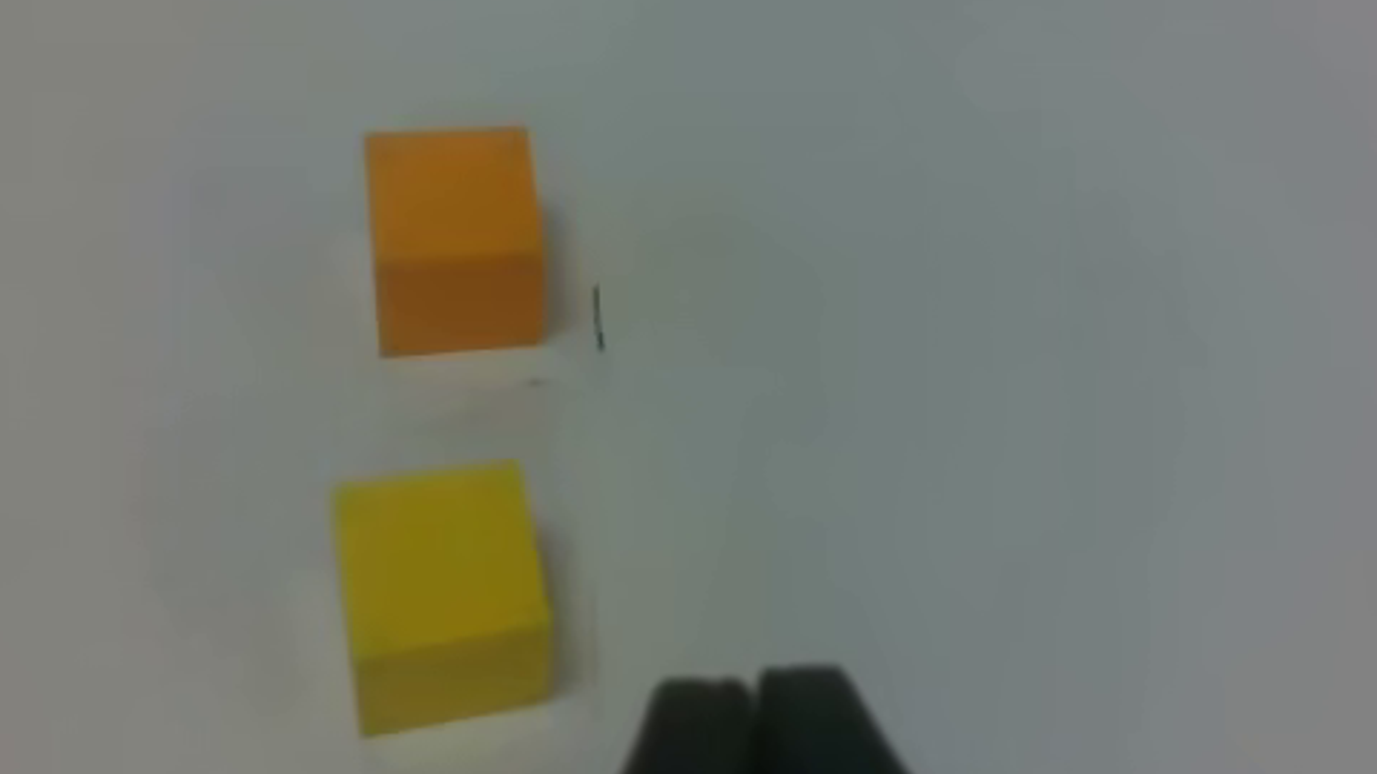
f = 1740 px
**Question:** Given a maximum jaw aperture of 9 centimetres, is the orange block at (454,204) narrow enough to be grasped between the jaws? (yes/no)
**Answer:** yes

**Question:** From the orange block at (454,204), which vertical direction in the image leads to the yellow cube at (448,614)? Say up or down.
**Answer:** down

**Question:** Does the yellow cube at (448,614) come in narrower than 5.4 centimetres? (yes/no)
**Answer:** yes

**Question:** In which direction, left or right, would the yellow cube at (448,614) need to slide to be horizontally centred in this wrist-camera image?
**Answer:** right

**Question:** Holding the camera still, in which sideways direction must the orange block at (454,204) be moved to be centred in the image?
**Answer:** right

